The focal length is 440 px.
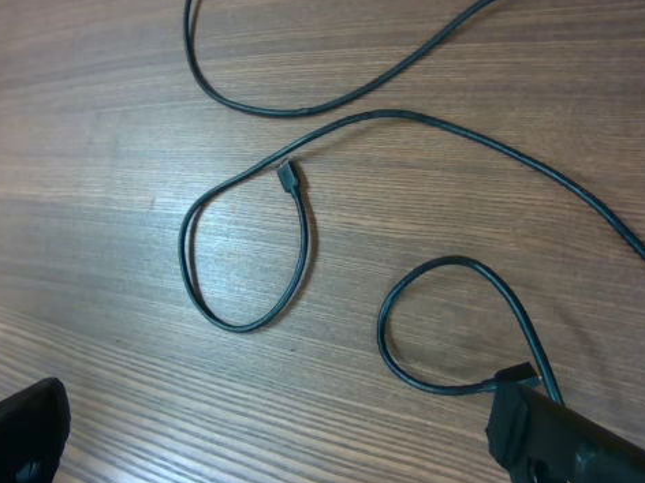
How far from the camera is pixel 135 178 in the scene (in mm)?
412

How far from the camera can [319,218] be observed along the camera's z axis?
34.3 centimetres

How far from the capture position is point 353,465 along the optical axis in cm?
29.8

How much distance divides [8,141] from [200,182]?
285 mm

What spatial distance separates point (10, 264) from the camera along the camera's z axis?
0.444m

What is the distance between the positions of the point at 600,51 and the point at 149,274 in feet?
1.244

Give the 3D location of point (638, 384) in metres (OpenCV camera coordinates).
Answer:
(0.177, 0.080, 0.262)

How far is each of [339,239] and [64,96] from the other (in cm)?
36.7

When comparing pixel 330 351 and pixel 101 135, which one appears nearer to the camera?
pixel 330 351

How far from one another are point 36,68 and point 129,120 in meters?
0.183

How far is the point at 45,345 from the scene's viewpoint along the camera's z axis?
404 millimetres

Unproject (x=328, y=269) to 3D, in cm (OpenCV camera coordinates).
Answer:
(0.4, 2.1, 33.2)

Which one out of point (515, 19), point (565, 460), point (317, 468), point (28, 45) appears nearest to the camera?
point (565, 460)

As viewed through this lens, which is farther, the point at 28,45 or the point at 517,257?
the point at 28,45

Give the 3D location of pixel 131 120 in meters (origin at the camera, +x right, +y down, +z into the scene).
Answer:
(-0.192, -0.121, 0.429)

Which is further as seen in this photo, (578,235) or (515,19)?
(515,19)

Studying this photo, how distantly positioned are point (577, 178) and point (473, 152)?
0.065 metres

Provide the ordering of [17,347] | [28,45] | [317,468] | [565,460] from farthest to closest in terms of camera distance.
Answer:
[28,45], [17,347], [317,468], [565,460]

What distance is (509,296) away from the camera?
281 millimetres

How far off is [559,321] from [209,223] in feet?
0.873

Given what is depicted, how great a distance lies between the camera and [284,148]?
0.362m

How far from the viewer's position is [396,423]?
0.968ft

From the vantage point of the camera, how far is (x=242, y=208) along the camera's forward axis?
0.367 meters
